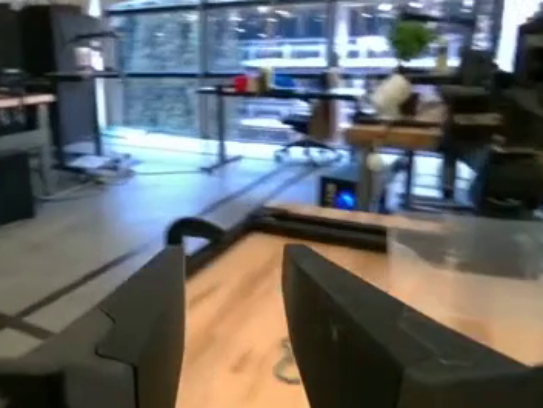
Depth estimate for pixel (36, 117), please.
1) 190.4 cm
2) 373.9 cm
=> 2)
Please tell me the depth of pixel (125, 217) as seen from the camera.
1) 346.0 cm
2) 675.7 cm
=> 1)
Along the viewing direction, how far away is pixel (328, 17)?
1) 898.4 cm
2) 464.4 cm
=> 2)
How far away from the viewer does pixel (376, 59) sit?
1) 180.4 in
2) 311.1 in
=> 1)
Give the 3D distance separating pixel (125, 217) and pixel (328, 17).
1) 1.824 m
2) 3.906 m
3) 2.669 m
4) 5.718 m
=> 3)
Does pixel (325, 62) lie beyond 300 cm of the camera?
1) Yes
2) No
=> 1)
